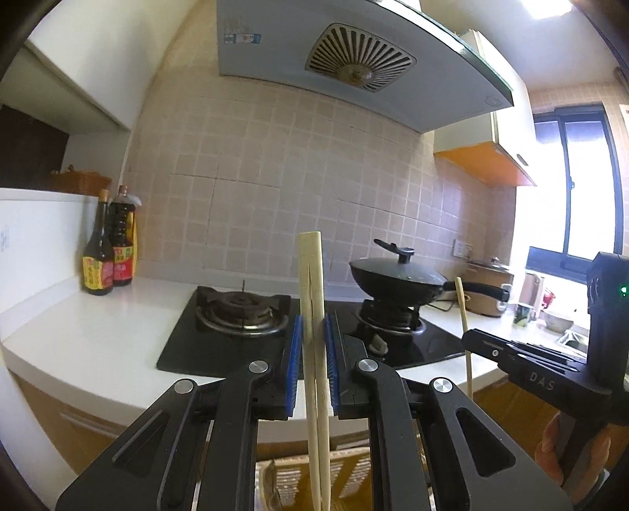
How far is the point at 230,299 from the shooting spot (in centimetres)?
54.6

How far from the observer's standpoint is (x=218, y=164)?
0.724 m

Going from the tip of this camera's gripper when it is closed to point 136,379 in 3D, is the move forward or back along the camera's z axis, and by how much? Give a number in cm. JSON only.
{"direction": "forward", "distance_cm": 11.4}

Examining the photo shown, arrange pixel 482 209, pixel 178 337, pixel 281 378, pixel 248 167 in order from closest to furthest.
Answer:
pixel 281 378
pixel 178 337
pixel 248 167
pixel 482 209

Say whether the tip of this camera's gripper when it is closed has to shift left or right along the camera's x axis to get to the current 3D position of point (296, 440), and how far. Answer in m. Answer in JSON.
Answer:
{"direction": "left", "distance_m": 0.024}

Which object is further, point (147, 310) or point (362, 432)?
point (147, 310)

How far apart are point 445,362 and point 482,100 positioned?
0.816 metres

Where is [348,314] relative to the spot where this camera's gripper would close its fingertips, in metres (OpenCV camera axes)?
(0.105, 0.128, 0.584)

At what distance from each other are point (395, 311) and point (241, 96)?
88.8 cm

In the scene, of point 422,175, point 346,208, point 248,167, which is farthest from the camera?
point 422,175

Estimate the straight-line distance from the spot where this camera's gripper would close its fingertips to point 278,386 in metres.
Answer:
0.060

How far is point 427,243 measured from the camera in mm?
1036

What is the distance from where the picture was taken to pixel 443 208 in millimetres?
1038

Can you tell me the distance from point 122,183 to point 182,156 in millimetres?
248

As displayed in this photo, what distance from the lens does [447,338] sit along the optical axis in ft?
1.926

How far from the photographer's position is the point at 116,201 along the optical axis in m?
0.509

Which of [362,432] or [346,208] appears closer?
[362,432]

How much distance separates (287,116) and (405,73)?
44.2 centimetres

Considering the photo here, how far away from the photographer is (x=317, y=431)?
108 mm

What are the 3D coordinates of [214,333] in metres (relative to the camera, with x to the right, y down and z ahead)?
(-0.200, 0.148, 0.443)

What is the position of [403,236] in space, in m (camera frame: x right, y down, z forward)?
(0.380, -0.101, 0.986)

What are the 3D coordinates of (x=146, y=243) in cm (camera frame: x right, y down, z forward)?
(-57.7, -5.8, 68.8)

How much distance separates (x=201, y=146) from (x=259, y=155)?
0.208 metres

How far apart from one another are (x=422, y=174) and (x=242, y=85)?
2.761ft

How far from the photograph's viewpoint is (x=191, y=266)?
0.753 m

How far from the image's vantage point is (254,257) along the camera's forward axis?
81.6 centimetres

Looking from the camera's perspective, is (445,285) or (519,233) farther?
(519,233)
